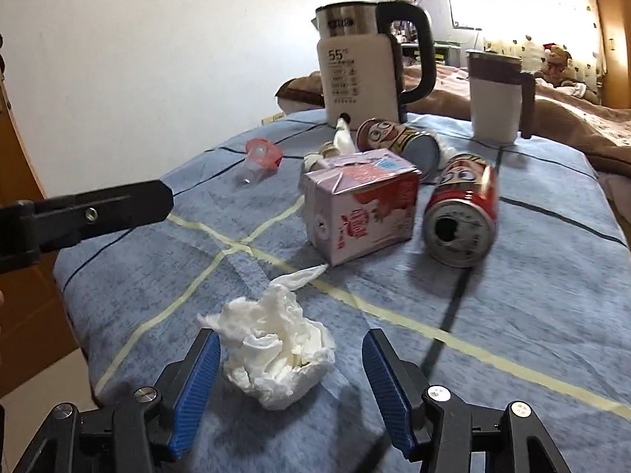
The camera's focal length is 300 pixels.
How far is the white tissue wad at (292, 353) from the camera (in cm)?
12.7
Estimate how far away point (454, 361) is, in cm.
12.2
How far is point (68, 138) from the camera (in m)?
0.901
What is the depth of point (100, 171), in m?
1.064
